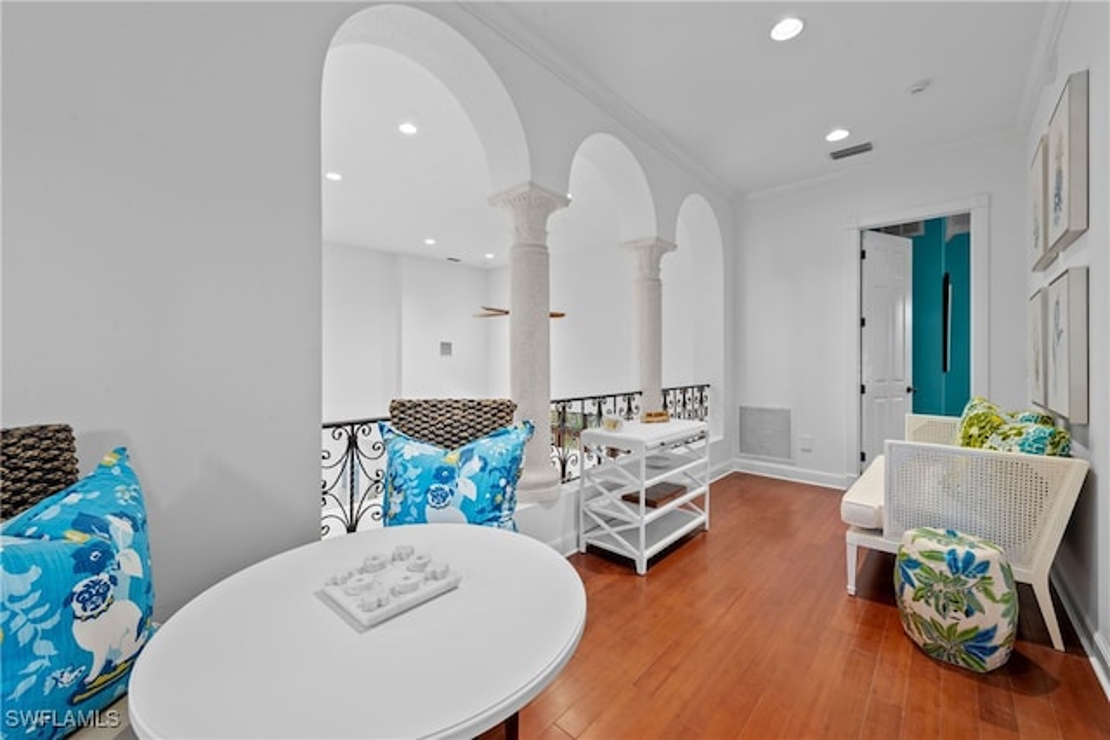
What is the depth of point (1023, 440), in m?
2.059
